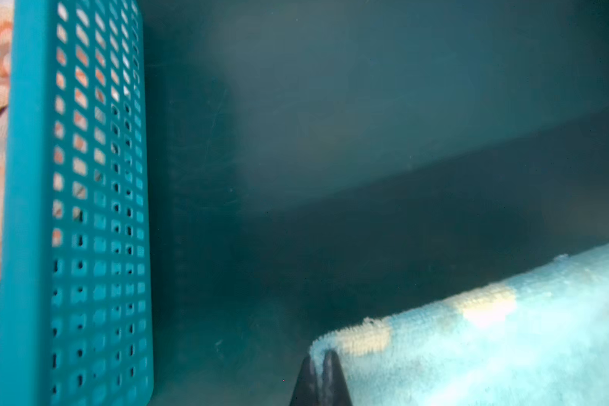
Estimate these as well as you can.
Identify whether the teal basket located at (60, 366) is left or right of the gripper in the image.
The teal basket located at (60, 366) is positioned to the gripper's left.
